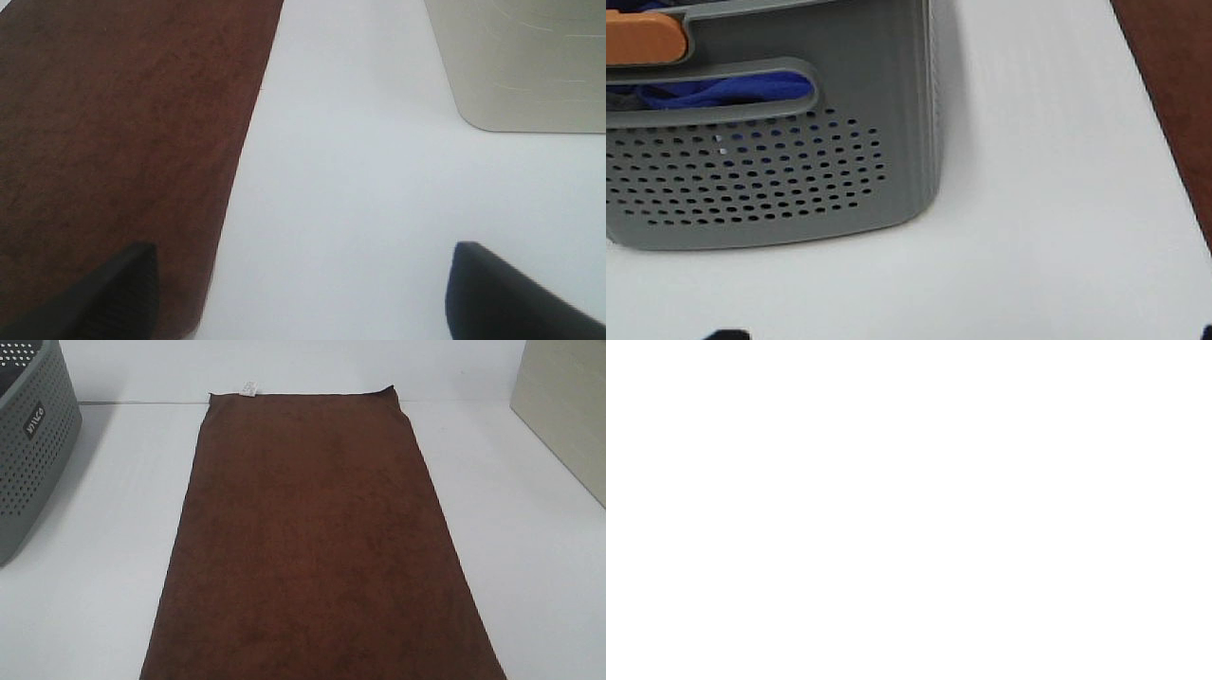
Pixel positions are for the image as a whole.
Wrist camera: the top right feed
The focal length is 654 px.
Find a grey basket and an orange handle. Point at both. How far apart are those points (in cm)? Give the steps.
Grey basket: at (753, 163), depth ≈ 37.2 cm
Orange handle: at (617, 39), depth ≈ 28.9 cm
Offset across the image ≈ 5.8 cm
Depth offset = 37.2 - 28.9 = 8.3 cm
Straight-line distance = √(offset across the image² + depth offset²) = √(5.8² + 8.3²) = 10.1 cm
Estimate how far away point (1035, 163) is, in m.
0.492
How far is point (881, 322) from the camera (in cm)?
40.6
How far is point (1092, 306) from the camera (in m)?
0.411
